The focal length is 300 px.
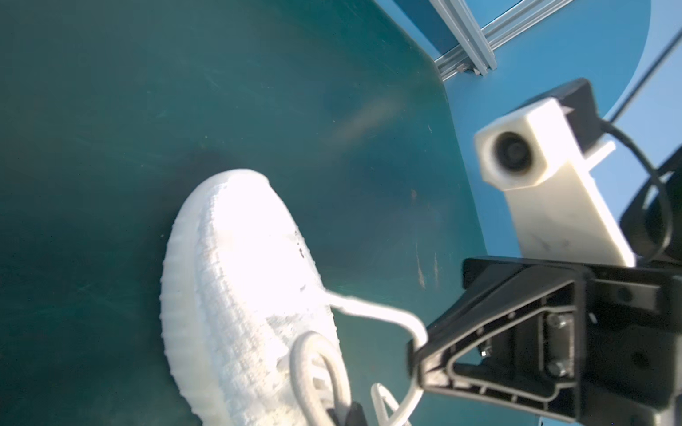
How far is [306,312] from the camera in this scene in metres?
0.15

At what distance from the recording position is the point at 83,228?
119 mm

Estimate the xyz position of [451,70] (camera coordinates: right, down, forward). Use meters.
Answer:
(0.227, -0.267, 0.638)

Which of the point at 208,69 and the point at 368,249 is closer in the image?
the point at 208,69

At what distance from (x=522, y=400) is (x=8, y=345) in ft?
0.67

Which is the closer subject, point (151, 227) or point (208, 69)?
point (151, 227)

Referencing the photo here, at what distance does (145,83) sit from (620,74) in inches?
26.87

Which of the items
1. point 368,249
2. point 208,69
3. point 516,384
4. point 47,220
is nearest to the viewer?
point 47,220

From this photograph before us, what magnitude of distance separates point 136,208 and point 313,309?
0.10 metres

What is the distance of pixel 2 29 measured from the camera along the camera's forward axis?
4.75 inches

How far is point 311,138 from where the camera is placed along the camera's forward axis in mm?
246

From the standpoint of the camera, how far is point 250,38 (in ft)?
0.74

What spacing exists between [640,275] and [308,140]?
21.0 centimetres

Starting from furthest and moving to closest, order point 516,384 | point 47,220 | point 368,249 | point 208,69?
point 368,249 → point 208,69 → point 516,384 → point 47,220

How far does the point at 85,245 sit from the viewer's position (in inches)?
4.64

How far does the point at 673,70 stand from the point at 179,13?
0.69m

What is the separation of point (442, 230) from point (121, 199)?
37.2 centimetres

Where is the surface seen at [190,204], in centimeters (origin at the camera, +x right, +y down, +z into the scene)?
(-7.1, -0.3, 14.1)

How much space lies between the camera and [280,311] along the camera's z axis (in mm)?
138

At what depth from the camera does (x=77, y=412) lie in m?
0.10

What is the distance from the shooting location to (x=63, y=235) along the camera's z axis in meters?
0.11

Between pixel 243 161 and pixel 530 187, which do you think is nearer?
pixel 530 187

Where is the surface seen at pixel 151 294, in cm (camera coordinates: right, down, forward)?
(-8.4, 3.4, 13.0)
